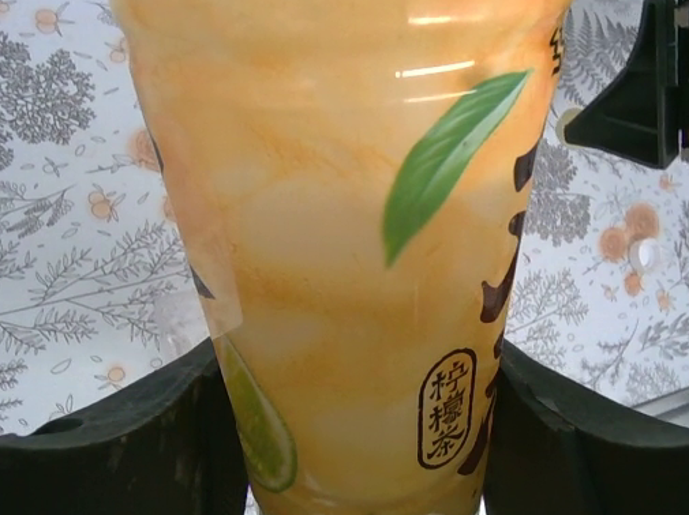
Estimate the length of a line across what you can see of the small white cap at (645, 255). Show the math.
Real size ≈ 2.9 cm
Edge pixels: (640, 240), (650, 271)
Size in pixels = √((650 − 640)² + (271 − 240)²) = 33 px
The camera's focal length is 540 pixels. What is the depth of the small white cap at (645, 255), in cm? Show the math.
Depth = focal length × real size / size in pixels = 540 × 2.9 / 33 = 47.5 cm
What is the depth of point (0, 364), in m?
0.29
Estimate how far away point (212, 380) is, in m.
0.10
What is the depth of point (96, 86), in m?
0.32
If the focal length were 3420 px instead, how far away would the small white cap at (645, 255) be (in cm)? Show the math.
Depth = focal length × real size / size in pixels = 3420 × 2.9 / 33 = 300.5 cm
